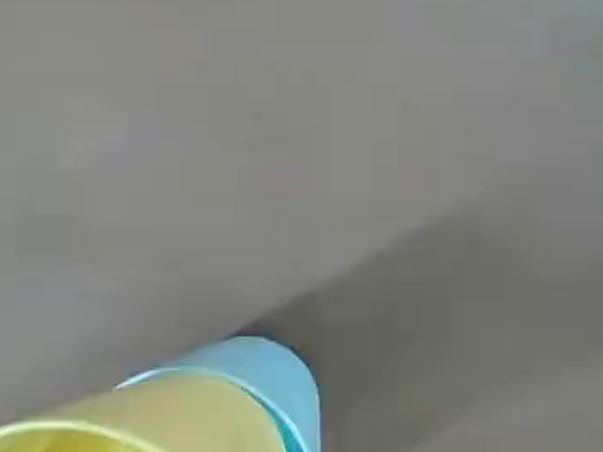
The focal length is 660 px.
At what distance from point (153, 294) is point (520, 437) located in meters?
0.162

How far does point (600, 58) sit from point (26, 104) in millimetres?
224

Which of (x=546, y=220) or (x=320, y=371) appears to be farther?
(x=320, y=371)

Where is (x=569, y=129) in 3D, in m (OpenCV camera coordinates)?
(0.099, -0.035, 0.243)

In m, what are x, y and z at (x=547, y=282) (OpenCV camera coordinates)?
(0.095, 0.022, 0.250)

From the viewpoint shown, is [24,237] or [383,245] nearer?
[383,245]

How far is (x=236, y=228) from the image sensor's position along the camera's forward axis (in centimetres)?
26.8

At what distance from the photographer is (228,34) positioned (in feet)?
0.851

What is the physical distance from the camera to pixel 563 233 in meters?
0.247

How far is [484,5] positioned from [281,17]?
75mm

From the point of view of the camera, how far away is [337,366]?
0.877ft

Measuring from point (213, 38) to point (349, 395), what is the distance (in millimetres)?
152

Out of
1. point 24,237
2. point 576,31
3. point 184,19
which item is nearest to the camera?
point 576,31

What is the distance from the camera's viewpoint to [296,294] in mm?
267

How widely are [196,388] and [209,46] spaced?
14.7cm

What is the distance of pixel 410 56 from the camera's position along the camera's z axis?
9.83 inches

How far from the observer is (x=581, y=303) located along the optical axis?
0.249 metres

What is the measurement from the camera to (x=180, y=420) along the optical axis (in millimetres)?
137

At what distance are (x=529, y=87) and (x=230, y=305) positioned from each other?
0.471 ft

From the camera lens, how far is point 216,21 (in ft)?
0.852

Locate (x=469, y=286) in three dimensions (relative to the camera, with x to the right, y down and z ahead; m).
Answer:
(0.066, 0.024, 0.255)

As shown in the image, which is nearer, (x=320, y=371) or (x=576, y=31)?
(x=576, y=31)

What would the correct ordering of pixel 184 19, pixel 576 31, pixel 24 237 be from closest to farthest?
pixel 576 31, pixel 184 19, pixel 24 237
